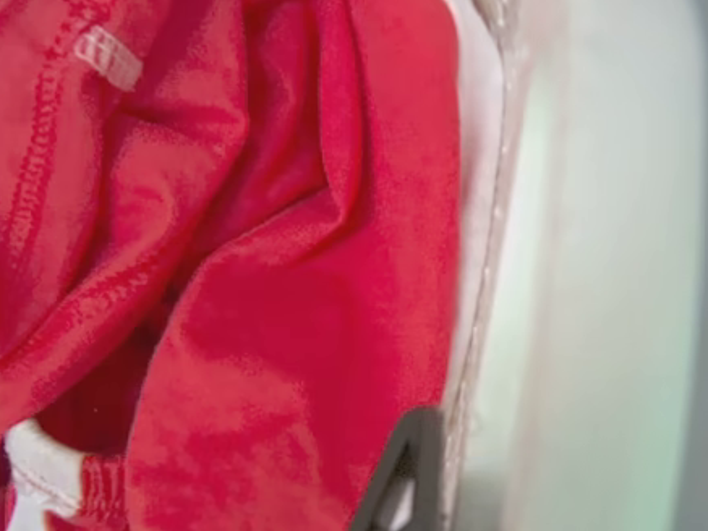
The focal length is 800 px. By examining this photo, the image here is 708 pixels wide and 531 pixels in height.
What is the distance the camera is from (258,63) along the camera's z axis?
192 millimetres

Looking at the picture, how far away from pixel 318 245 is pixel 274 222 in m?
0.011

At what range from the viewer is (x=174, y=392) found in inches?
7.10

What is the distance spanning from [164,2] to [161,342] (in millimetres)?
70

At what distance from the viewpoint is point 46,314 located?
19.1 centimetres

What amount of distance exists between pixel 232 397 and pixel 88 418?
0.134ft

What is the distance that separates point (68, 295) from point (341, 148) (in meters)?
0.069

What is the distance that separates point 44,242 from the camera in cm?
18.6

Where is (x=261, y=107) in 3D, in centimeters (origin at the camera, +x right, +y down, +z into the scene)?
(-2.0, -3.5, 19.2)

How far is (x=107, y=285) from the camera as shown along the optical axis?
0.612 feet

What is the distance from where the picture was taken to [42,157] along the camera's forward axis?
0.586ft

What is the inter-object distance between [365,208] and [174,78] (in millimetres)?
49

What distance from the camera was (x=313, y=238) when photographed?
7.54 inches

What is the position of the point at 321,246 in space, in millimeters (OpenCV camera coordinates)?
(-7, -4, 193)

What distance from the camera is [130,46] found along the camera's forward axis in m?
0.174

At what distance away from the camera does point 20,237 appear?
0.185m

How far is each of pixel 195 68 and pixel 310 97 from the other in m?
0.026

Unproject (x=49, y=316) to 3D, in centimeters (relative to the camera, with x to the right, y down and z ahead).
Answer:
(-6.8, 1.2, 19.0)
